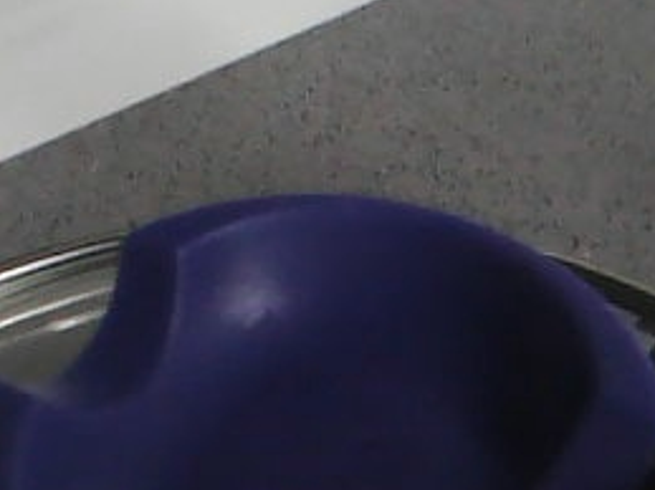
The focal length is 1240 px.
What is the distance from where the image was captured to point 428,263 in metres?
0.128

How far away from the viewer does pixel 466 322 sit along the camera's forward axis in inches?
4.96

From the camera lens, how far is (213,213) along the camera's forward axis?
12.8cm

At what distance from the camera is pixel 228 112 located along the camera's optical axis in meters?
0.452

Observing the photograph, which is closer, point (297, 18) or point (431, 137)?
point (431, 137)

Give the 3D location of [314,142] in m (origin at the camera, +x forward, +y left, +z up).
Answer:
(0.442, 0.005, 0.037)

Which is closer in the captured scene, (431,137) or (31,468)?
(31,468)

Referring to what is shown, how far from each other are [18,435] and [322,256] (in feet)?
0.124

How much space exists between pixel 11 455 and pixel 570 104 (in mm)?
390

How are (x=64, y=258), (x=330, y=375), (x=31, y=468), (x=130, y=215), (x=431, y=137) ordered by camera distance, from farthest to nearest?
(x=431, y=137) → (x=130, y=215) → (x=64, y=258) → (x=330, y=375) → (x=31, y=468)

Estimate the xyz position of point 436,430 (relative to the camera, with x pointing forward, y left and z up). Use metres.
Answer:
(0.122, -0.010, -0.018)

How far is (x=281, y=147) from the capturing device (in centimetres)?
44.0

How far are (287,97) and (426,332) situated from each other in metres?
0.339

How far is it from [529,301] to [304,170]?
31.1cm

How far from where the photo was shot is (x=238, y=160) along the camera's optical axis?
1.422 ft

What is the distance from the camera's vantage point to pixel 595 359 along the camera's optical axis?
11.7 centimetres

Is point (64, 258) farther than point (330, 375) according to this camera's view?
Yes

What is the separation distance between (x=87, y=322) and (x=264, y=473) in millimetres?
76

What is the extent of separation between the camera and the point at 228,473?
0.117 m

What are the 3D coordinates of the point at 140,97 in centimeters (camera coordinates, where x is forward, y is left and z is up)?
(45.5, 6.9, 5.4)

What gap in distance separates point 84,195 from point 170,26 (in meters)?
0.071

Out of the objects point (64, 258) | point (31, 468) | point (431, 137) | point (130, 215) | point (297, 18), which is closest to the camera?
point (31, 468)

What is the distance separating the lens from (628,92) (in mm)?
476
